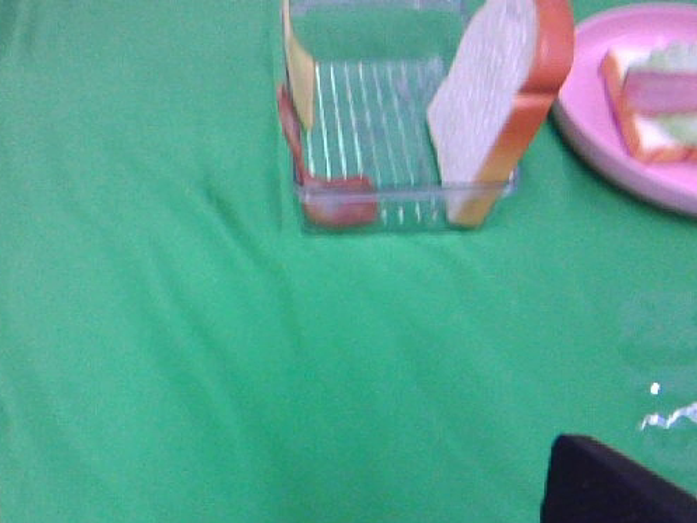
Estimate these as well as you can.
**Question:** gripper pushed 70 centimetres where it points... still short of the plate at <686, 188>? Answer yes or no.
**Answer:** No

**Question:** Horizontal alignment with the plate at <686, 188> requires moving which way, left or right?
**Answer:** Right

